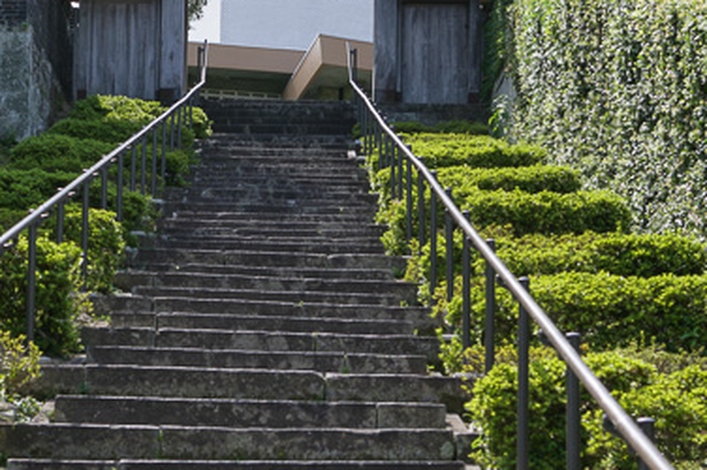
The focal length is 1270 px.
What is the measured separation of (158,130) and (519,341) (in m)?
8.22

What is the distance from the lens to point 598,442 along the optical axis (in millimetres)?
5033

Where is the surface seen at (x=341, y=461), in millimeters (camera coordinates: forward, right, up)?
(5445, -54, -972)

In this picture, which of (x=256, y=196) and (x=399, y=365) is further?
(x=256, y=196)

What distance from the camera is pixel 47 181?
1136 centimetres

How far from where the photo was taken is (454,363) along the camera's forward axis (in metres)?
6.67

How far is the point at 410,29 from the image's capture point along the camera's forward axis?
19595 millimetres

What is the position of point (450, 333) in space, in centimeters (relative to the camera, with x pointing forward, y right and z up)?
(736, 55, -57)

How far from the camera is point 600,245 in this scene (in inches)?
341

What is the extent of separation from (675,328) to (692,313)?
0.45 ft

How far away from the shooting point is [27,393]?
630cm

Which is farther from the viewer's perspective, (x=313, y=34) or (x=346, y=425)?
(x=313, y=34)

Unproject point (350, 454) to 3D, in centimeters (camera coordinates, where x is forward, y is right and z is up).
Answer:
(557, -1, -96)

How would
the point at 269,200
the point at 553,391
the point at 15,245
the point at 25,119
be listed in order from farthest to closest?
1. the point at 25,119
2. the point at 269,200
3. the point at 15,245
4. the point at 553,391

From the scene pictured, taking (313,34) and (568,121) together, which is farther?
(313,34)

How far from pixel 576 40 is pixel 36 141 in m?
5.90

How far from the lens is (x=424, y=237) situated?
357 inches

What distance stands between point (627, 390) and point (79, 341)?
10.4ft

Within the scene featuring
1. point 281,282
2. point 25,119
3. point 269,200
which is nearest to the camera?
point 281,282

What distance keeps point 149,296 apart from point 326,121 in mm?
8996

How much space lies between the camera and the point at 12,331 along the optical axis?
6731 mm

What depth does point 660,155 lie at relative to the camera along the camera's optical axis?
10.3 metres

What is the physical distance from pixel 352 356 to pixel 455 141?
25.5 feet
